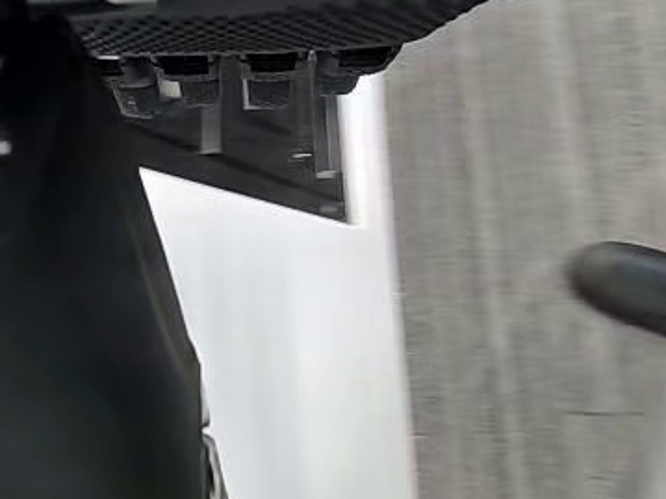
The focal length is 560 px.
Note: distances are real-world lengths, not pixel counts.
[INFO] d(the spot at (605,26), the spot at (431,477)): 51.2 centimeters.
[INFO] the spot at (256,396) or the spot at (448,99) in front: The spot at (256,396).
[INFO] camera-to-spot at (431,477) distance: 65.7 centimeters.
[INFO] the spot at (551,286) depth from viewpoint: 62.7 centimeters.
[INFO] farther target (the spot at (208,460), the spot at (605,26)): The spot at (605,26).
